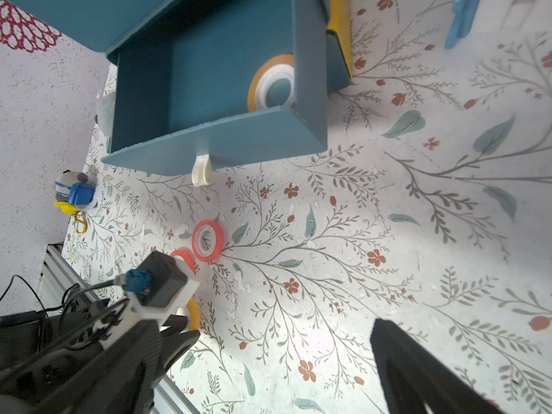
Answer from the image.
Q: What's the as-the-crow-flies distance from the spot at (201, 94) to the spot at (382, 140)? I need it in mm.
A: 184 millimeters.
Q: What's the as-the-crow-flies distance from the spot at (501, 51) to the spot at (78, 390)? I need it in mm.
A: 309 millimeters.
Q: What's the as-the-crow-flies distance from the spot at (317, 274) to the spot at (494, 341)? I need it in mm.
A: 133 millimeters.
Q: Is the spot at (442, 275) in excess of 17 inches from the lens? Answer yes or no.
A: No.
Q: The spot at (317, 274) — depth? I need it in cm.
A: 24.0 centimeters.
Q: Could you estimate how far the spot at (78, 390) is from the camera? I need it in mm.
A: 60 millimeters.
